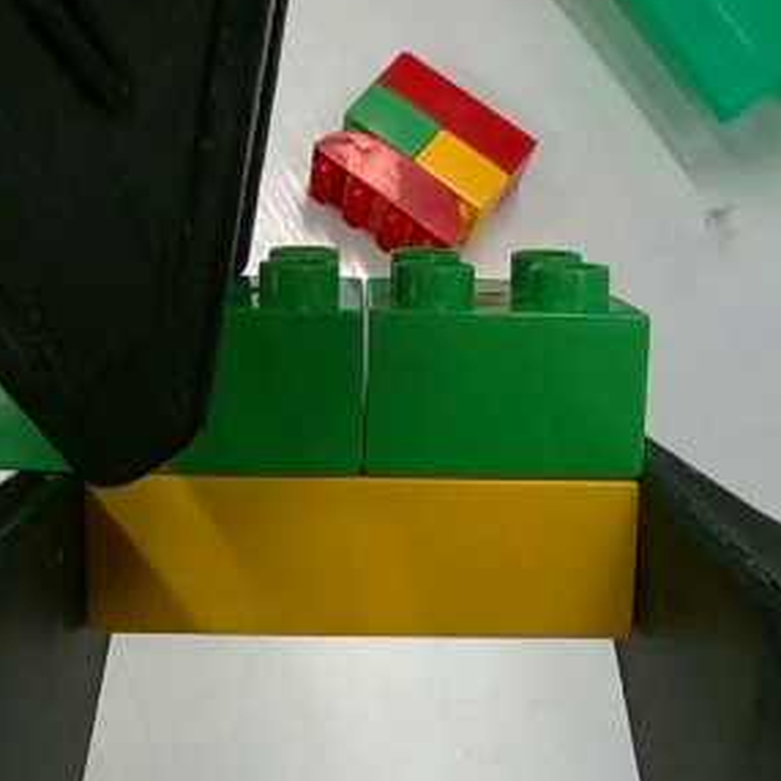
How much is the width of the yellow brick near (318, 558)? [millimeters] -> It's about 18mm across.
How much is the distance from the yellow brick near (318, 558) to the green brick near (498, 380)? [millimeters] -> I'd say 29mm.
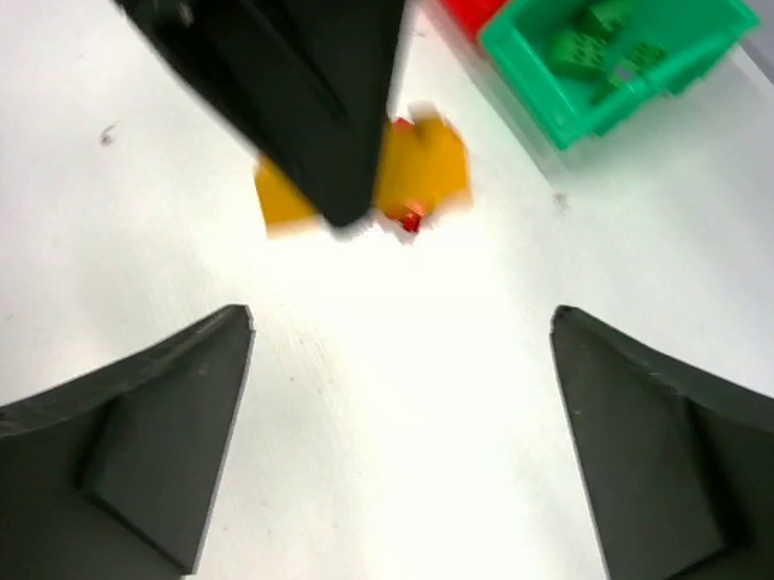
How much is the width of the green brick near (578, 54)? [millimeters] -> It's about 45mm across.
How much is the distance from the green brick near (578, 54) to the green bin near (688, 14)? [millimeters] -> I'd say 97mm.
